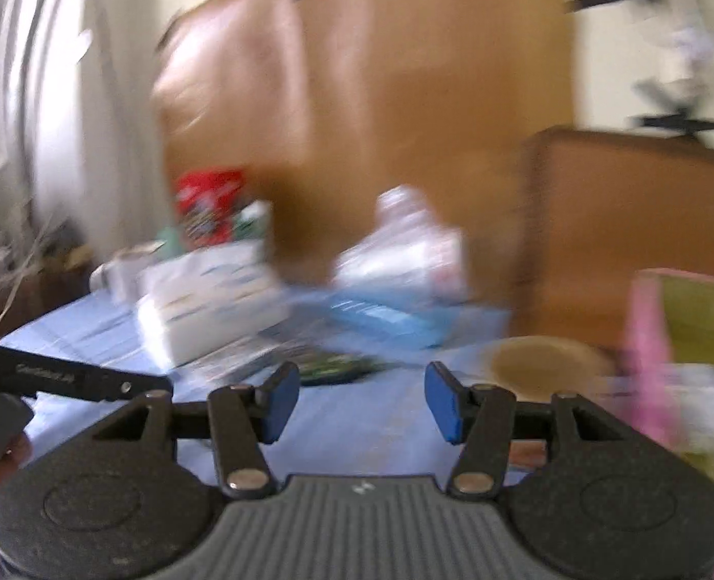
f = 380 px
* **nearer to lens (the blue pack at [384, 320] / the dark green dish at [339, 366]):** the dark green dish
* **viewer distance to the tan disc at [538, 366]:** 224 mm
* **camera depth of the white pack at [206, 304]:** 386 mm
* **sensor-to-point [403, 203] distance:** 472 mm
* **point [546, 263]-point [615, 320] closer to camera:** point [615, 320]
